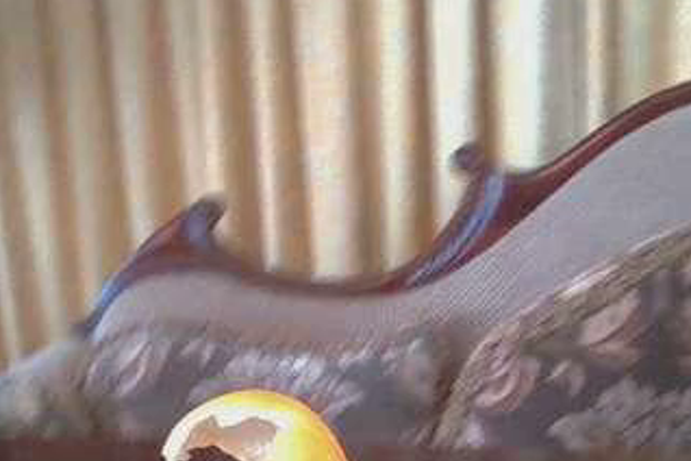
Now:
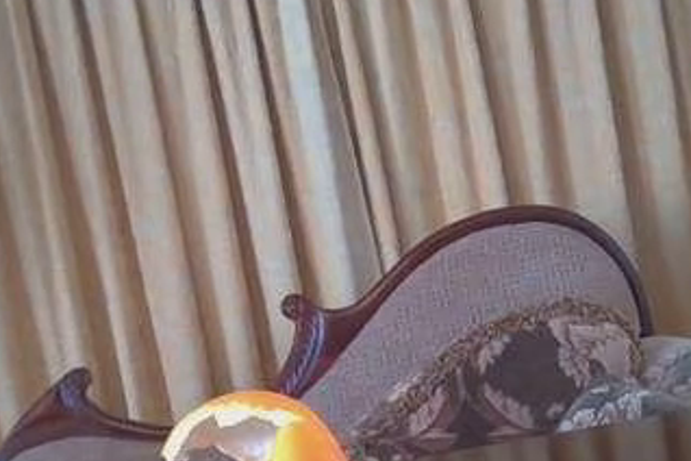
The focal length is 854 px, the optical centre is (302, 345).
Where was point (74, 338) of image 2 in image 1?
[218, 158]
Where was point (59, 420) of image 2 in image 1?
[182, 254]
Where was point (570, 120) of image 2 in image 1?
out of view
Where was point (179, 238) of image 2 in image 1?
[348, 57]
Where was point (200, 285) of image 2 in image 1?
[365, 117]
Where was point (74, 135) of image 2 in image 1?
out of view
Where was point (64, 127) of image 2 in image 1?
out of view
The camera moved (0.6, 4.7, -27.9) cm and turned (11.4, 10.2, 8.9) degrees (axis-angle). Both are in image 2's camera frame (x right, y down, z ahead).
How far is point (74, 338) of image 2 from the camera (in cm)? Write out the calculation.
In image 1: (218, 158)
Lens distortion: small
Corrected for the turn = (218, 158) rotated by (-11.4, -10.2, -8.9) degrees = (48, 354)
Parallax in x = 48 − 74 = -26 px
Pixels from centre = 48 − 302 = -254 px
Depth = (focal length × move right − pixels from centre × move ahead) ÷ parallax = (854 × 0.6 − (-254) × (-27.9)) ÷ (-26) = (512.4 − 7086.6) ÷ (-26) = -6574.2 ÷ (-26) = 252.9 cm
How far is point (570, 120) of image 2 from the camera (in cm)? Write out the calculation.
In image 1: out of view, so can't triangulate
Depth ≈ 250.8 cm
